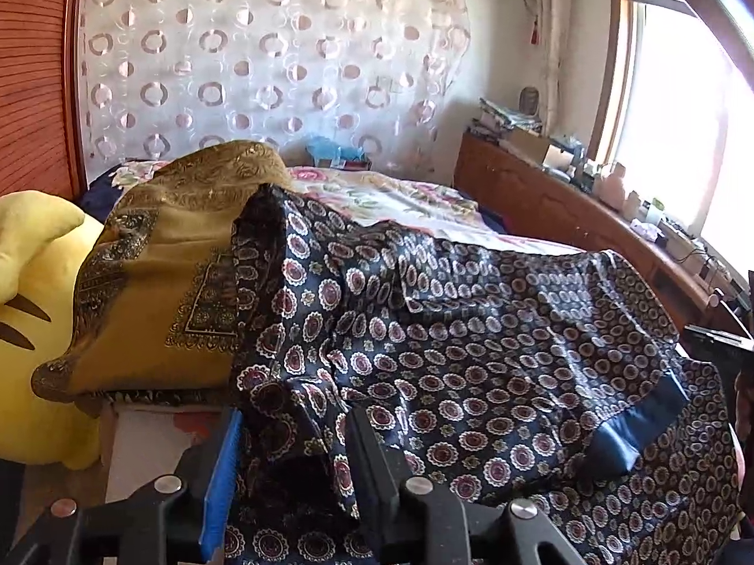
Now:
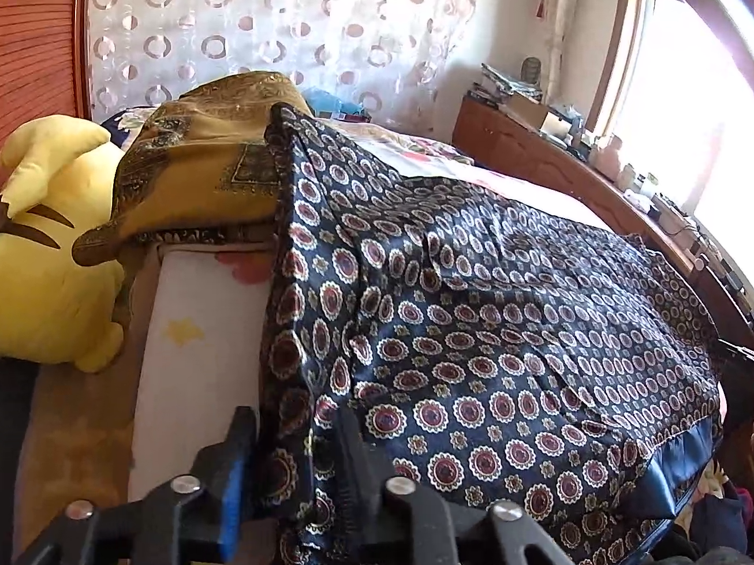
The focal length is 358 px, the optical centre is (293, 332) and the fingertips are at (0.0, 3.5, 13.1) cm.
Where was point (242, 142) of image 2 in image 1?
[206, 257]
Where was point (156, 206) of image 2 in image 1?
[107, 355]
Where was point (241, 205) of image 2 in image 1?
[196, 367]
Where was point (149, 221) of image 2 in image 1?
[98, 378]
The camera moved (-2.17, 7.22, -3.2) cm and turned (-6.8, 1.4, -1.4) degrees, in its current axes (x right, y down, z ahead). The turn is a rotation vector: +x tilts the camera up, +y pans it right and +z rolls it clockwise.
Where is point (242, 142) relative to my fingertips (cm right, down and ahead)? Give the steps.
Match in image 1: (206, 257)
Lens distortion: too large to triangulate
Depth ≈ 24.8 cm
Right of the camera ≈ -4.0 cm
Down from the camera ≈ -14.8 cm
Offset = (right, down, depth) − fingertips = (-4.0, -14.8, 24.8) − (0.0, 3.5, 13.1) = (-4.0, -18.3, 11.7) cm
Would closing now pinch that exact spot? no
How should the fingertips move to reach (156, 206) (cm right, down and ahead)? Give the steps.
Match in image 1: (107, 355)
Lens distortion: too large to triangulate
Depth ≈ 21.0 cm
Right of the camera ≈ -8.9 cm
Down from the camera ≈ -8.1 cm
Offset = (right, down, depth) − fingertips = (-8.9, -8.1, 21.0) − (0.0, 3.5, 13.1) = (-8.9, -11.6, 7.9) cm
Would closing now pinch that exact spot? no
